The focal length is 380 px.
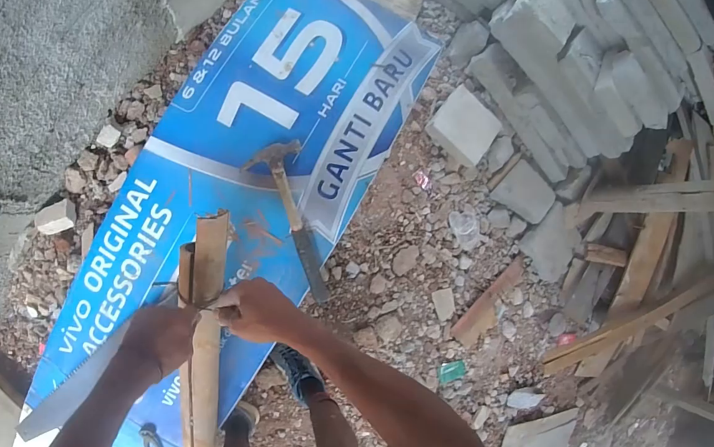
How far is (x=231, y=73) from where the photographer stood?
2.121ft

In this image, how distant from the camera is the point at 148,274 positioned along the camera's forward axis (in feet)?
1.995

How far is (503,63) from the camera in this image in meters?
1.210

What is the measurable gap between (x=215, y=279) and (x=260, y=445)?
86.4 centimetres

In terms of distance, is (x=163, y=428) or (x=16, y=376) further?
(x=16, y=376)

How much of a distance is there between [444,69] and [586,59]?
52.2cm

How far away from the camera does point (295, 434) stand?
3.573 feet

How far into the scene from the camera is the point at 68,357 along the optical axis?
567mm

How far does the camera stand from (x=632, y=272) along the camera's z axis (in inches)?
46.32

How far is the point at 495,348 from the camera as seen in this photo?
4.305 ft

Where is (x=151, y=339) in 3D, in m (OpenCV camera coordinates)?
(-0.215, 0.127, 0.354)

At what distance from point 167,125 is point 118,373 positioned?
47.1 cm

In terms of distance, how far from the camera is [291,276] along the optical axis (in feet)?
2.147

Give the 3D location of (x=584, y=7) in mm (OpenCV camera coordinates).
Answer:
(767, -666, 921)

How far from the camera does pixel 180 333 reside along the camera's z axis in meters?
0.389

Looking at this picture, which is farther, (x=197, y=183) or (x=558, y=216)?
(x=558, y=216)

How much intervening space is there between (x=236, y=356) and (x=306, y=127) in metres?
0.435

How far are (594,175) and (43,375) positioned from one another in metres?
1.846

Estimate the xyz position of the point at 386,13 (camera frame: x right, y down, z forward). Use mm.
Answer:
(79, -437, 718)

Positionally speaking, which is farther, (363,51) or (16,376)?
(16,376)

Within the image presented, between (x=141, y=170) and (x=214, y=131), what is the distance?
153 mm
